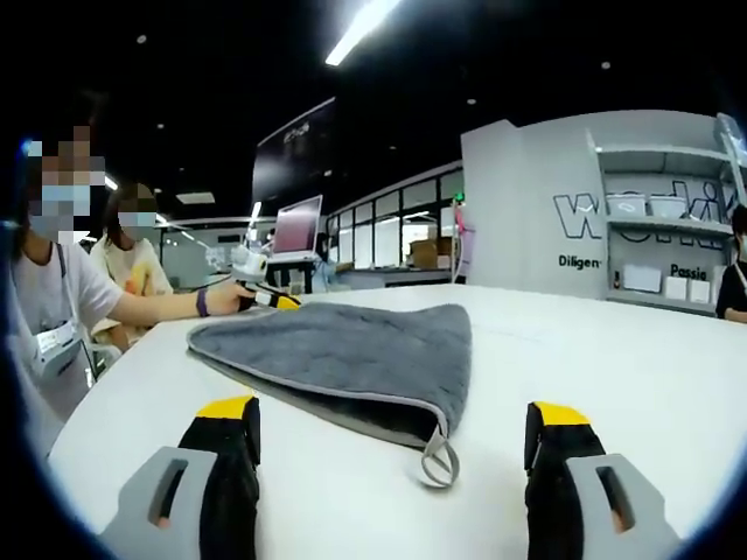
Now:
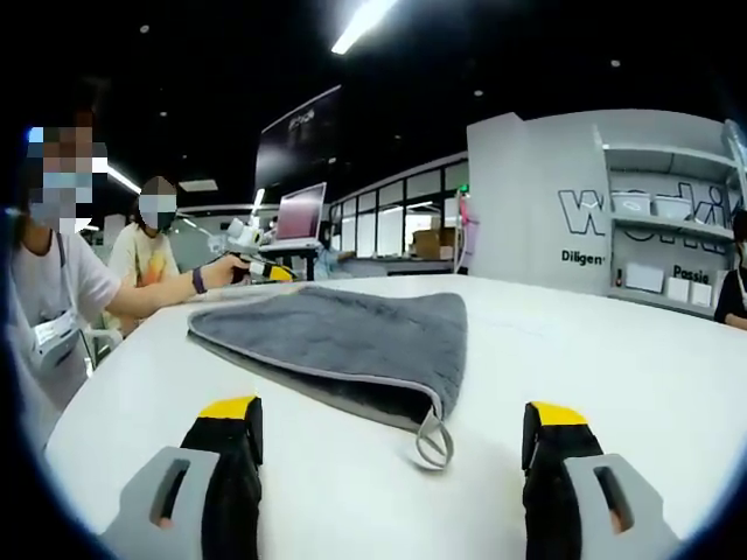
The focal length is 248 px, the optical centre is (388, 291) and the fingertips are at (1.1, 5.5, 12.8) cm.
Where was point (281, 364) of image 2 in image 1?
[283, 382]
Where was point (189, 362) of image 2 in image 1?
[188, 377]
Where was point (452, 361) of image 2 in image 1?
[457, 376]
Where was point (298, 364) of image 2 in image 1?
[300, 381]
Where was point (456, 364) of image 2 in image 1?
[461, 379]
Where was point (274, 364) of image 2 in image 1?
[276, 381]
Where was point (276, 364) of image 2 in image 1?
[277, 381]
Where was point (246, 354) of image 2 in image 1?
[248, 371]
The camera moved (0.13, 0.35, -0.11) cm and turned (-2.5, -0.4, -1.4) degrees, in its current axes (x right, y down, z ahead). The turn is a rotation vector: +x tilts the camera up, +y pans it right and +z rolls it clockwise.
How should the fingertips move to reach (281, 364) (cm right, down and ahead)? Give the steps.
Match in image 1: (283, 382)
Lens distortion: too large to triangulate
Depth ≈ 18.4 cm
Right of the camera ≈ -8.8 cm
Down from the camera ≈ 6.0 cm
Offset = (right, down, depth) - fingertips = (-8.8, 6.0, 18.4) - (1.1, 5.5, 12.8) = (-9.9, 0.5, 5.6) cm
If I closed now, would that point be between the fingertips? no
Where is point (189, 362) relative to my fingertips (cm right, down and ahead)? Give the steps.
Match in image 1: (188, 377)
Lens distortion: too large to triangulate
Depth ≈ 18.2 cm
Right of the camera ≈ -20.0 cm
Down from the camera ≈ 7.1 cm
Offset = (right, down, depth) - fingertips = (-20.0, 7.1, 18.2) - (1.1, 5.5, 12.8) = (-21.1, 1.6, 5.4) cm
If I closed now, would that point be between the fingertips? no
